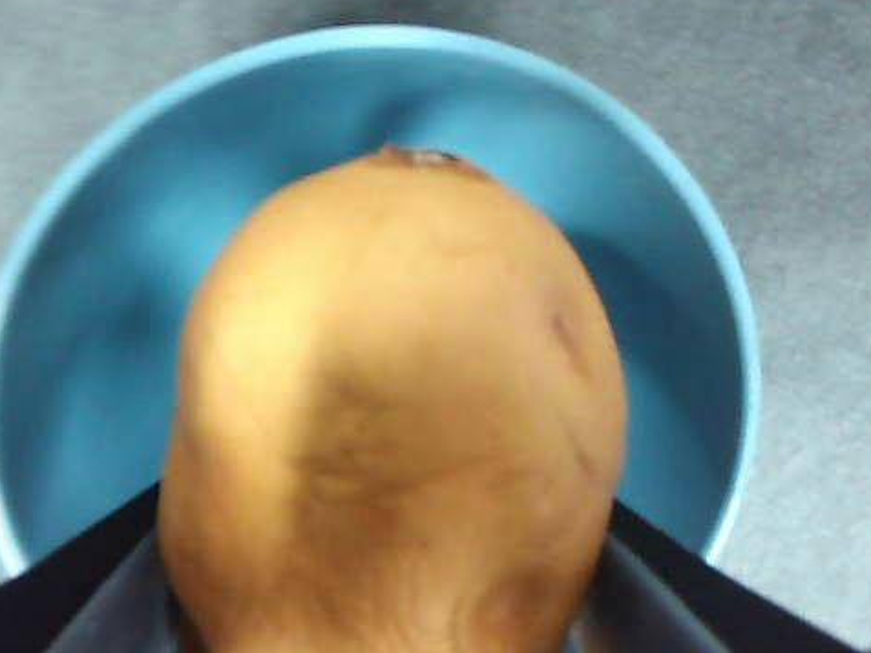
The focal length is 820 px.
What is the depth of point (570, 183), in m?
0.145
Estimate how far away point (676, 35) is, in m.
0.175
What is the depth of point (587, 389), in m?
0.088
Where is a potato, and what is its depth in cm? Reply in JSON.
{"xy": [395, 456], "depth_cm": 7.9}
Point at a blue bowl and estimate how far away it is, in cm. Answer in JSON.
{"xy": [110, 256], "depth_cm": 13.8}
